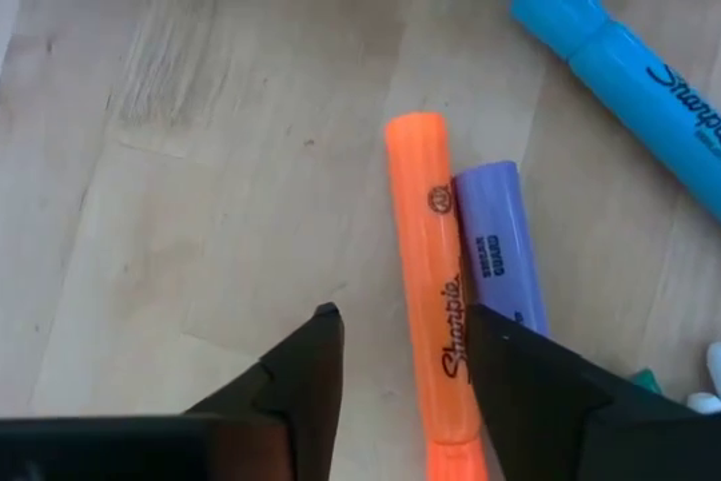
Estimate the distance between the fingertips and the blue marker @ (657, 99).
Distance is 3.5 in.
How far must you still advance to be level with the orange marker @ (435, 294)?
About 0.3 in, forward only.
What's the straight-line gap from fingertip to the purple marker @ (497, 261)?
1.2 in away.
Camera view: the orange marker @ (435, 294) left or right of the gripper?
right
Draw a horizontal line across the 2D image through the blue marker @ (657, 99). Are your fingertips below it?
Yes.
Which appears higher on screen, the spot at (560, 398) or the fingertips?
The fingertips are higher in the photo.
